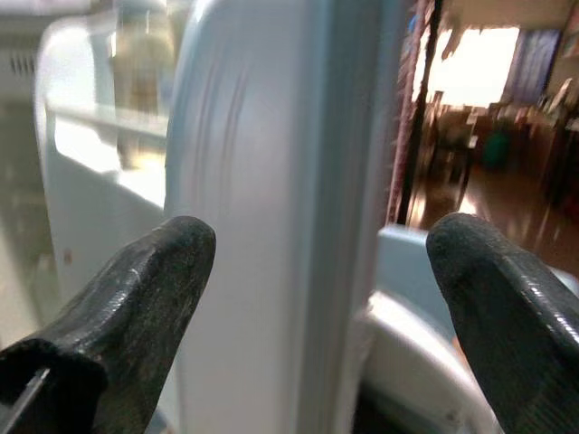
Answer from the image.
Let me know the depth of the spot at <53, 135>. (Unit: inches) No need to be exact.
17 inches.
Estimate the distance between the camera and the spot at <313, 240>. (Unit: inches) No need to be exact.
8 inches.
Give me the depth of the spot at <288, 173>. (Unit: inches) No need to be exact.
8 inches.
